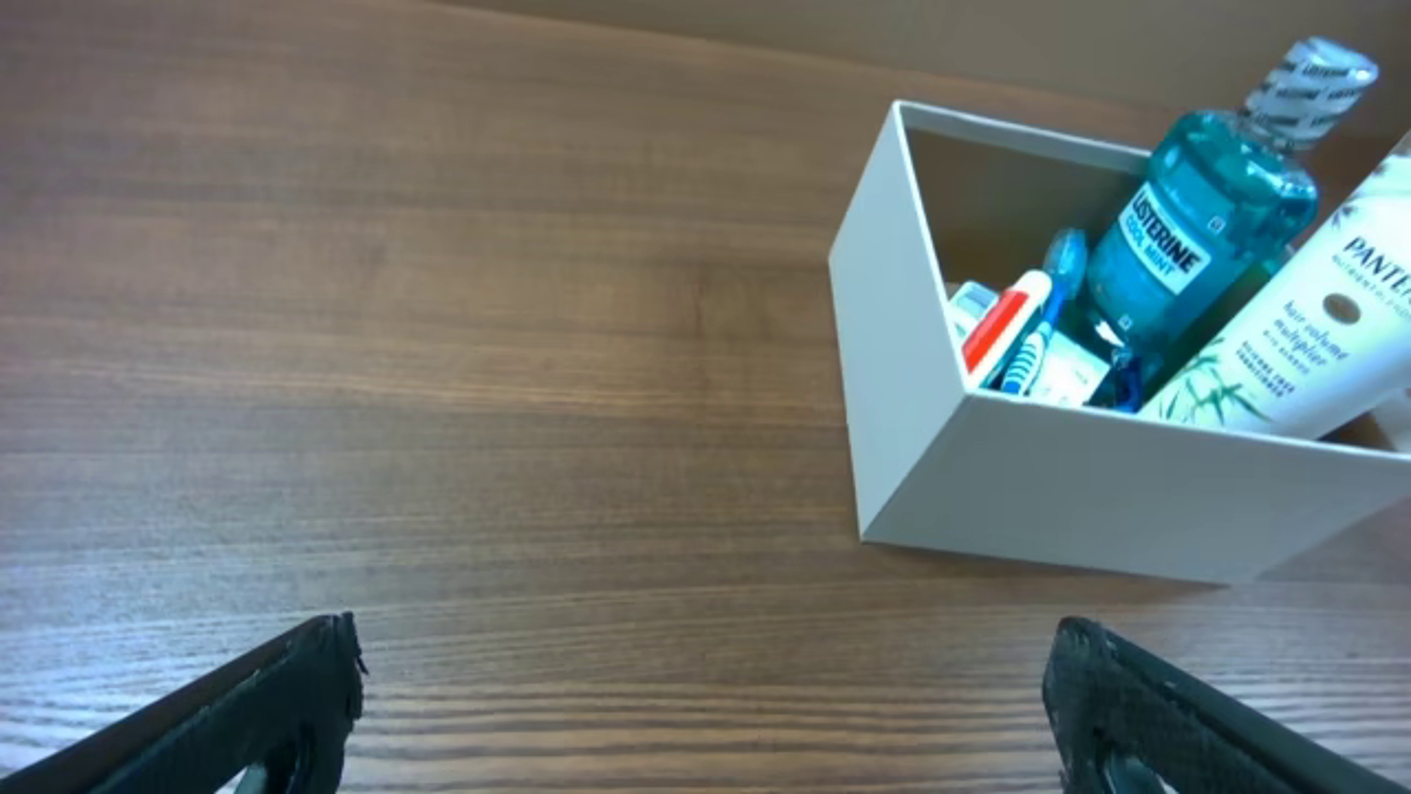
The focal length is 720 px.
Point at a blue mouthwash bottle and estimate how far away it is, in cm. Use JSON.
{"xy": [1222, 208], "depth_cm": 30.8}
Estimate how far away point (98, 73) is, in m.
0.41
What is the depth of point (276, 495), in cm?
27.2
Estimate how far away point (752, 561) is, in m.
0.29
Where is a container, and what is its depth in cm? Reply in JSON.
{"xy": [997, 475], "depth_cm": 25.9}
